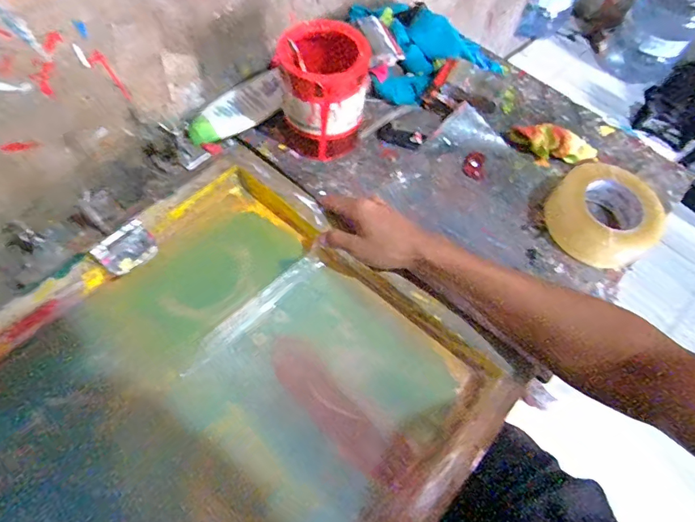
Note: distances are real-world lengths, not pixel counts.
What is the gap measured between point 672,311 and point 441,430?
3.640 feet

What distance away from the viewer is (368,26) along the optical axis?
678 millimetres

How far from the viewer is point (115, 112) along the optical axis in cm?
55.7

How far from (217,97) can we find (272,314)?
0.34m

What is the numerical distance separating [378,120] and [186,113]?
0.904 feet

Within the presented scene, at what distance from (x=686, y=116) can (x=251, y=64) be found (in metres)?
1.54

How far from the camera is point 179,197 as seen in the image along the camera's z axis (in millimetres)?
552

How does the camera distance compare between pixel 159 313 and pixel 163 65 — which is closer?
pixel 159 313

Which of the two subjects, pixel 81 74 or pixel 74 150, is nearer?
pixel 81 74

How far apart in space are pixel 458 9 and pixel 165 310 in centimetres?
86.8

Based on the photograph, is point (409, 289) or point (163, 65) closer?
point (409, 289)

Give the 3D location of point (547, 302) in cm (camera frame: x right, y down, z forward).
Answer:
(19.4, 4.0, 43.5)

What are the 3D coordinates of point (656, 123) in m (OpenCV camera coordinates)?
(1.034, -0.460, 1.497)

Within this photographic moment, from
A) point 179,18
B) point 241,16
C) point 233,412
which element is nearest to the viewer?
point 233,412

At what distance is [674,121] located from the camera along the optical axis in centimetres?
147.3

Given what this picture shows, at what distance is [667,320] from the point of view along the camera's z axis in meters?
1.23

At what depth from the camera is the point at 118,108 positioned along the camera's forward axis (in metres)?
0.56

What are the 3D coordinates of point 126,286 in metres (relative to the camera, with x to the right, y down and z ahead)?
(-0.249, 0.028, 0.504)

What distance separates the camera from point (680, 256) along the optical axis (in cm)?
129.5

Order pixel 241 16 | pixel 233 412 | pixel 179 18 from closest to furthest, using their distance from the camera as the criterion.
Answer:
pixel 233 412
pixel 179 18
pixel 241 16

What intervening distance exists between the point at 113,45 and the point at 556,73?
160.6 centimetres

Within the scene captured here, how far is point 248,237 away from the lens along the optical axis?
563mm

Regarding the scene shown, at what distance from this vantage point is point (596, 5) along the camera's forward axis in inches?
68.95
